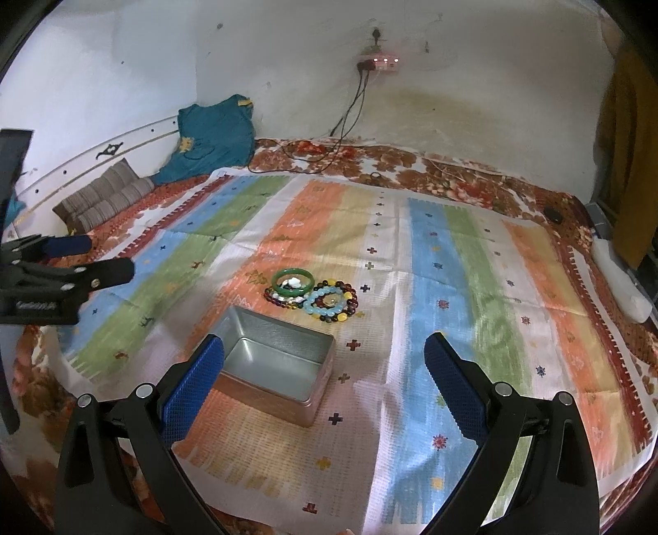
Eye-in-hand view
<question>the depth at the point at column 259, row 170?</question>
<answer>34.6 in</answer>
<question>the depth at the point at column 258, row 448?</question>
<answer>8.5 in</answer>
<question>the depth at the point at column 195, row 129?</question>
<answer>37.6 in</answer>
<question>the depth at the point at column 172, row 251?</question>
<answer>19.2 in</answer>
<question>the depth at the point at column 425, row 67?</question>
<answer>28.1 in</answer>
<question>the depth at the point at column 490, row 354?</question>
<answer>12.7 in</answer>
